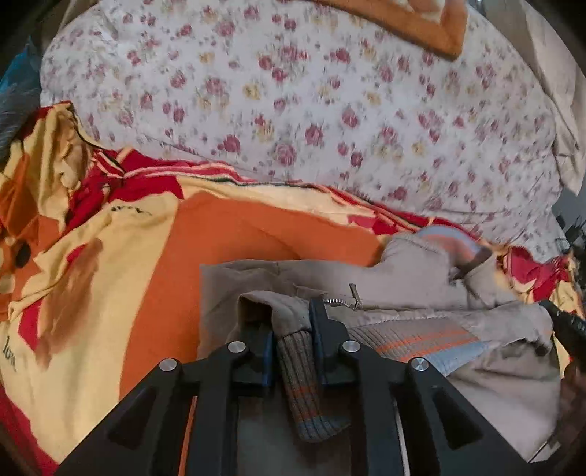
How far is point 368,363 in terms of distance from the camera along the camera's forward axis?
0.219 ft

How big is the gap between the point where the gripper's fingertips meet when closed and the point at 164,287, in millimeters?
111

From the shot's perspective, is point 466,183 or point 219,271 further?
point 466,183

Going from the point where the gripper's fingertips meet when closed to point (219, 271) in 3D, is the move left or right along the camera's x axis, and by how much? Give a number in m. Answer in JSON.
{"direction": "left", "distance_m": 0.046}

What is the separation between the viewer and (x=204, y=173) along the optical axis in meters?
0.27

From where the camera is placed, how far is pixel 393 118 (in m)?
0.28

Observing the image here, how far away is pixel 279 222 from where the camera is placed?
0.25 metres

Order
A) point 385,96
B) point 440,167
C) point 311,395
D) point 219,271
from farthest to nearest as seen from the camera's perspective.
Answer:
1. point 440,167
2. point 385,96
3. point 219,271
4. point 311,395

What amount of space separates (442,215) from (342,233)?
0.738 ft

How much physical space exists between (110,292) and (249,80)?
303mm

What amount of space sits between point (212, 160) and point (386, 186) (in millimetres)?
259

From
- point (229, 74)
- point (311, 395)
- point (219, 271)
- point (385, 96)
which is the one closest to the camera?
point (311, 395)

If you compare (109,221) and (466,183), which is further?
(466,183)

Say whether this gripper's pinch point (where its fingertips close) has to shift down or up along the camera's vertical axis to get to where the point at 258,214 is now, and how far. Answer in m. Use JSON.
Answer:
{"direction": "up", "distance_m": 0.069}

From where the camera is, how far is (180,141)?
26.9 centimetres

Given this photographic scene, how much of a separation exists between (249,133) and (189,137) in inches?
3.44

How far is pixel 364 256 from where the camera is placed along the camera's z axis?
0.24 m

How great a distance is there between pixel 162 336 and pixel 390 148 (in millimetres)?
356

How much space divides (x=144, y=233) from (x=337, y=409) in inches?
8.51

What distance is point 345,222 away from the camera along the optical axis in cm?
28.8

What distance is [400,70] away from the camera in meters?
0.25

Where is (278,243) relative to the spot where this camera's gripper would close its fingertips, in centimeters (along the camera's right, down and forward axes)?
(-1.4, -3.6, 9.7)

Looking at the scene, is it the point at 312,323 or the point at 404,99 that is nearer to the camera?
the point at 312,323

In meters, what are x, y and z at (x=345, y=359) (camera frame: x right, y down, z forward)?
(0.019, 0.041, 0.072)

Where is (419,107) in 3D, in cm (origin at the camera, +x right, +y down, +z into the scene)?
(21.0, -23.0, 28.0)

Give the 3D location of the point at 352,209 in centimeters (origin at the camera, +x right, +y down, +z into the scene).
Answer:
(8.3, -5.0, 30.6)

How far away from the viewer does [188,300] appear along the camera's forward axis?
16.1 centimetres
